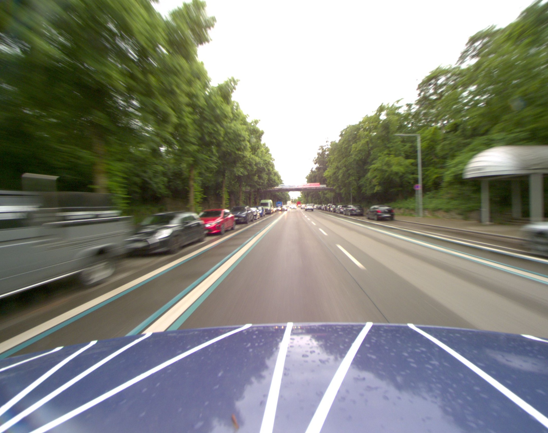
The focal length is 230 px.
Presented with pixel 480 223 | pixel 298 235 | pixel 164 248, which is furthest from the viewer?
pixel 480 223

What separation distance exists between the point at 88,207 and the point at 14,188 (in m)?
13.6

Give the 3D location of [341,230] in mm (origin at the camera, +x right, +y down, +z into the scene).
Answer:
(4314, 844, 14562)

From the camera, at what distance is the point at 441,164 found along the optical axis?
24.6 m

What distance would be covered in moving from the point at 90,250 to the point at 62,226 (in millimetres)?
957

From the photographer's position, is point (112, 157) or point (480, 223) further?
point (480, 223)

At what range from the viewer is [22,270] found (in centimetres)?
388

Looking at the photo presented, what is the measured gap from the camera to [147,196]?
2314 centimetres

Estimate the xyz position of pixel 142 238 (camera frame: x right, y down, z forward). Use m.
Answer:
(-4.09, 0.65, 7.74)

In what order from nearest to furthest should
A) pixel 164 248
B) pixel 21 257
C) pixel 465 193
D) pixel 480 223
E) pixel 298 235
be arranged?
pixel 21 257 → pixel 164 248 → pixel 298 235 → pixel 480 223 → pixel 465 193

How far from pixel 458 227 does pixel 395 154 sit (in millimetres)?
15997

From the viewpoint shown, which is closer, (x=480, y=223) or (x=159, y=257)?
(x=159, y=257)

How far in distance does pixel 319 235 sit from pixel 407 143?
83.6 ft

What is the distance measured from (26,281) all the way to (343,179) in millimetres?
34111

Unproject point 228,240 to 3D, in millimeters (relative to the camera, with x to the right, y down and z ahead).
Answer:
(-2132, 1156, 11671)

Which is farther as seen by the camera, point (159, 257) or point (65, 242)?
point (159, 257)

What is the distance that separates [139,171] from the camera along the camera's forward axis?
2022cm

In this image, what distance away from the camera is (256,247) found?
9.42m

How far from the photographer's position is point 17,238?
149 inches

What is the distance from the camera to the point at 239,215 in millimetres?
19787

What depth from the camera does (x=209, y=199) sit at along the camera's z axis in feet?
120

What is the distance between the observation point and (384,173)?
95.5 feet

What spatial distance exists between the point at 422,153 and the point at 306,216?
1767 centimetres
